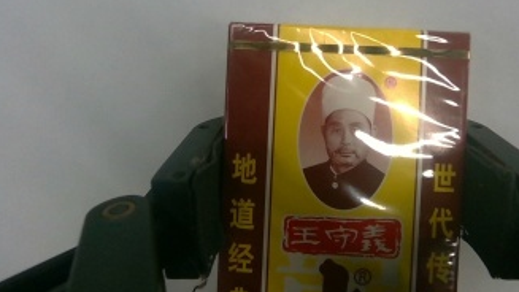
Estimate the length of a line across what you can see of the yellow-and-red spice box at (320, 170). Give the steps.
Physical size ≈ 5.2 cm
Endpoints: (226, 166), (462, 176)
Apparent size = √((462 − 226)² + (176 − 166)²) = 236 px
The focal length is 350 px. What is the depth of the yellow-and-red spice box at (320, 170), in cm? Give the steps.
Depth = focal length × physical size / apparent size = 350 × 5.2 / 236 = 7.7 cm
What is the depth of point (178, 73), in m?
0.109
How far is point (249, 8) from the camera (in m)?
0.107
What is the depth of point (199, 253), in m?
0.068
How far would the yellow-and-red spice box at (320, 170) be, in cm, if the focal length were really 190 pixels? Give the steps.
Depth = focal length × physical size / apparent size = 190 × 5.2 / 236 = 4.2 cm
